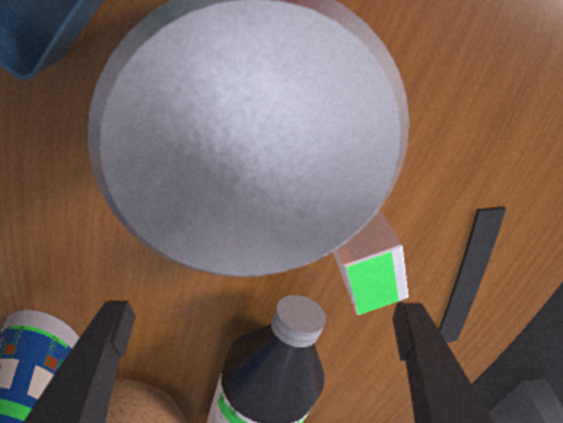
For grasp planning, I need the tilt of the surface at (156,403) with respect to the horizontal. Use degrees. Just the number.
69
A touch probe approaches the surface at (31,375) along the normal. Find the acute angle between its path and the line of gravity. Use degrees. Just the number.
90
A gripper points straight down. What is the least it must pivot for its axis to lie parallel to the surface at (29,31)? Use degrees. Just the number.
90
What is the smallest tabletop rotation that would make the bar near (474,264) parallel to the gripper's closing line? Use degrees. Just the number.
89
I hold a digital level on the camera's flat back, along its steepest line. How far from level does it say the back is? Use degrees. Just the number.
34
